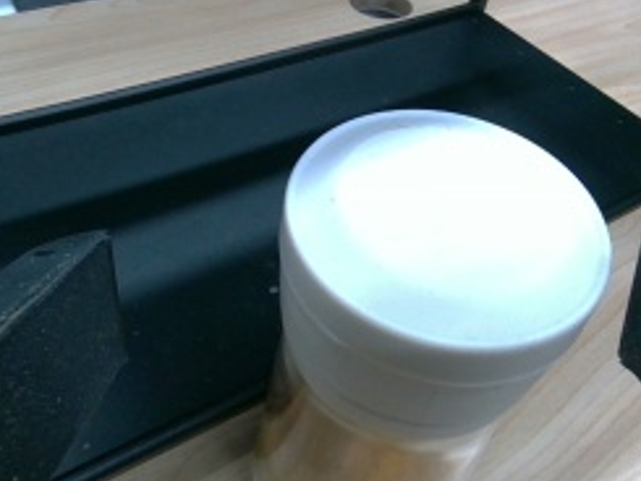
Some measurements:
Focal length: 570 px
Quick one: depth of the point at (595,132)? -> approximately 331 millimeters
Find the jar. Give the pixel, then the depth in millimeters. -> (446,226), 94 millimeters
